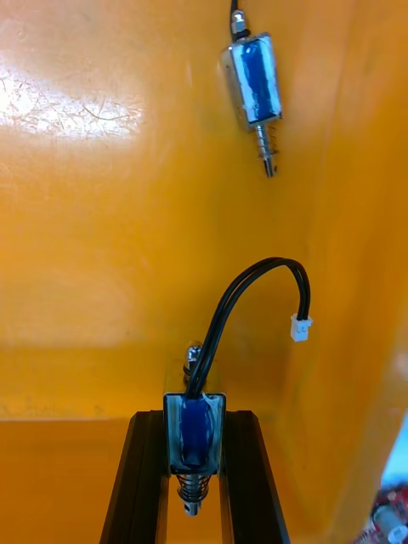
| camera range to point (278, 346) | 188 millimetres. |
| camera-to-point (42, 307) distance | 168 millimetres. |
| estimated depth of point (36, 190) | 147 millimetres. |
